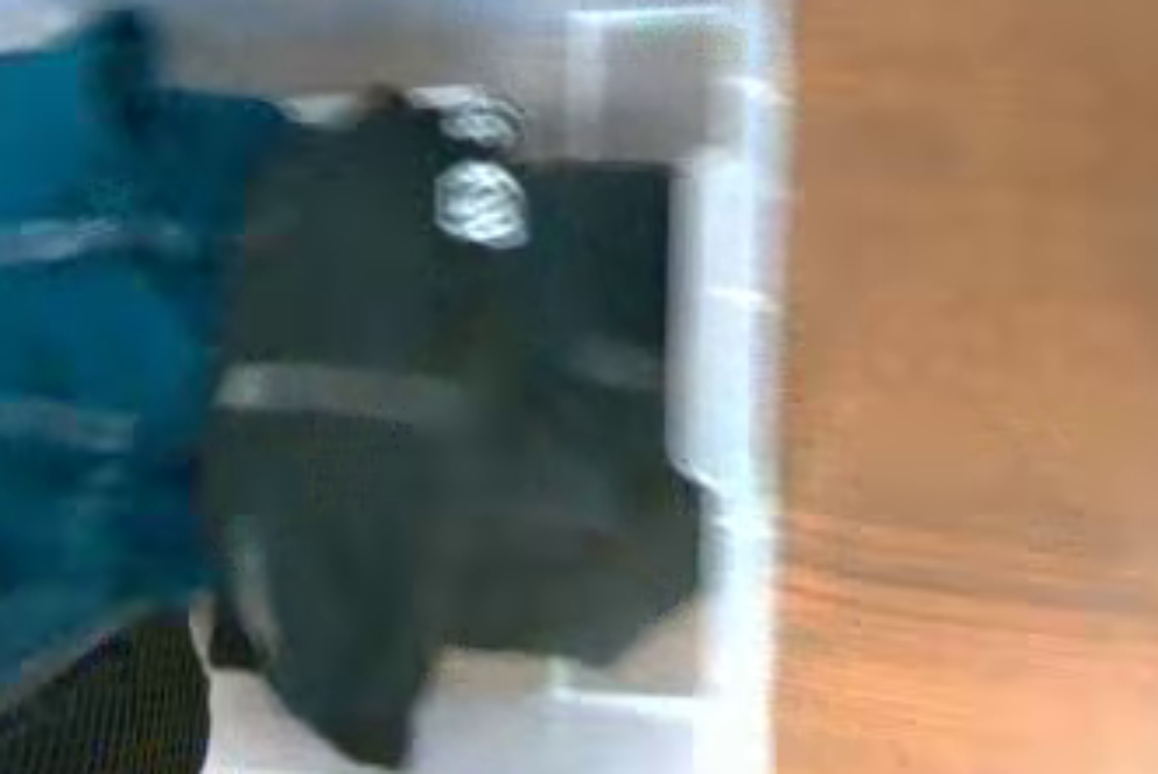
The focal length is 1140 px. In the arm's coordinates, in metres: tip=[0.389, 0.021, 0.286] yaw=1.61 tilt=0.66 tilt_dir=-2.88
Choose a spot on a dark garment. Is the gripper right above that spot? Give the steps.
Dark garment: at (22, 474)
Spot straight below the gripper: (891, 531)
Gap right in the picture ≈ -0.274 m
Gap up in the picture ≈ 0.017 m
Picture right, in the arm's axes = (cos(yaw), sin(yaw)) = (cos(1.61), sin(1.61)) = (-0.039, 0.999)
Picture up, in the arm's axes = (-sin(yaw), cos(yaw)) = (-0.999, -0.039)
Move = gap right · picture right + gap up · picture up = -0.274 · (-0.039, 0.999) + 0.017 · (-0.999, -0.039) = (-0.006, -0.274) m
Target = tip + move = (0.389, 0.021) + (-0.006, -0.274) = (0.383, -0.253) m
Distance to move = √((-0.006)² + (-0.274)²) = 0.274 m
Lined up (within 0.02 m)? 0.274 ≥ 0.02, so no
